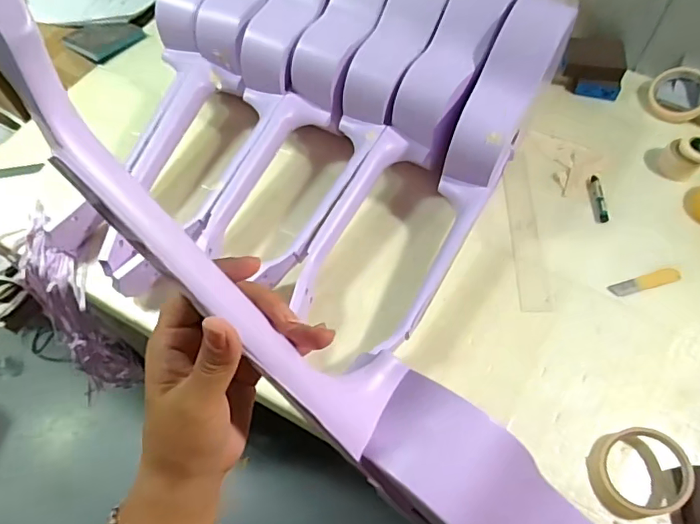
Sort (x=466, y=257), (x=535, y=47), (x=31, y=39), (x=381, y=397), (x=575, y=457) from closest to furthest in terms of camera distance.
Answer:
1. (x=31, y=39)
2. (x=381, y=397)
3. (x=575, y=457)
4. (x=535, y=47)
5. (x=466, y=257)

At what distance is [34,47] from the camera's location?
7.46 inches

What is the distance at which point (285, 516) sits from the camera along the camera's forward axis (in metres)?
1.154

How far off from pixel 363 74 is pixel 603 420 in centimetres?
55.1

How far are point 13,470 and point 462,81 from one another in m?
1.400

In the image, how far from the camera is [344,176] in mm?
655

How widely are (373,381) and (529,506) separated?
0.410 feet

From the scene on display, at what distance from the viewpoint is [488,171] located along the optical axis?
610 millimetres

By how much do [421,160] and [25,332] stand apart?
4.125 feet

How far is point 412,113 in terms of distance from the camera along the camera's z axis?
0.650m

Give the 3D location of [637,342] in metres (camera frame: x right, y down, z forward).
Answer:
(0.352, 0.099, 0.591)

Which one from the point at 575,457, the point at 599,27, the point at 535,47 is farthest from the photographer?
the point at 599,27

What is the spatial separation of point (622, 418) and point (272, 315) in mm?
481

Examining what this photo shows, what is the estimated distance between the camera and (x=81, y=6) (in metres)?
0.987

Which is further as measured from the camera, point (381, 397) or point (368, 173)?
point (368, 173)

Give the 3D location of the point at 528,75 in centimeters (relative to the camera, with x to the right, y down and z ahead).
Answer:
(21.5, -22.2, 60.5)

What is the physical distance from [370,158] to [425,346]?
0.251 meters

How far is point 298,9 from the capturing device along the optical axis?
0.711 metres

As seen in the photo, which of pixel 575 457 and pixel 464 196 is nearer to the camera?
pixel 575 457

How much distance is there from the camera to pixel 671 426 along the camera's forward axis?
554 mm

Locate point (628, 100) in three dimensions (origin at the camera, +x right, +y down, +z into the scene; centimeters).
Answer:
(45.9, -26.4, 81.7)

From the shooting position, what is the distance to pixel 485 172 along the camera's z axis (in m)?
0.612
